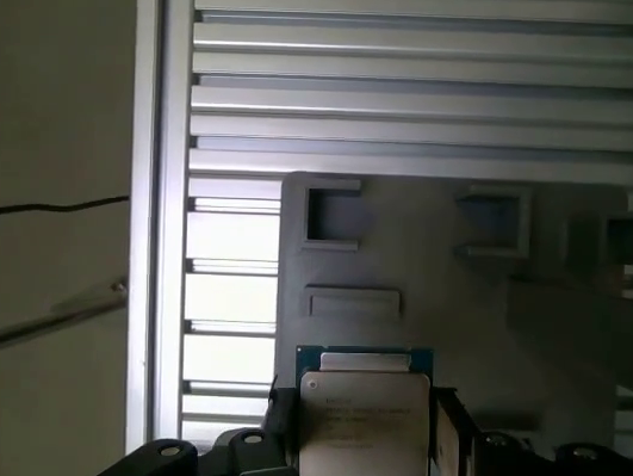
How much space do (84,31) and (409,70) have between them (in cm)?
112.1

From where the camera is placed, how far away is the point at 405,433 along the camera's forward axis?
15.0 cm

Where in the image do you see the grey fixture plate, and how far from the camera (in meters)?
[421,267], 0.292 meters

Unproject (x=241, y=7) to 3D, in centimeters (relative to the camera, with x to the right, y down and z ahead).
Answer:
(-4.8, -14.6, 30.7)

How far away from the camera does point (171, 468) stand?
9.7 centimetres

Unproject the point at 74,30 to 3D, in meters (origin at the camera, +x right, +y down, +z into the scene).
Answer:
(-0.579, -0.496, 1.156)

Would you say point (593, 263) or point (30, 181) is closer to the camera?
point (593, 263)

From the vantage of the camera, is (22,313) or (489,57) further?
(22,313)

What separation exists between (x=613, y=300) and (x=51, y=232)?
4.056 ft

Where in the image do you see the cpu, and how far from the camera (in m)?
[362, 428], 0.151 m

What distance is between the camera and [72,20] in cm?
115.6

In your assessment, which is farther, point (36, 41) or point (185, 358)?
point (36, 41)

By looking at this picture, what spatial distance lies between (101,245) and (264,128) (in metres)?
0.976

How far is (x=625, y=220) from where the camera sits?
0.257 m

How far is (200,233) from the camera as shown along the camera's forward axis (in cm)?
30.5

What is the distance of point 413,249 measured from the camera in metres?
0.293

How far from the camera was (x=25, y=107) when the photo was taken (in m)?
1.159

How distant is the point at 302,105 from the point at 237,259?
0.106 metres

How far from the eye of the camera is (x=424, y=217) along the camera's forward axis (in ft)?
0.962
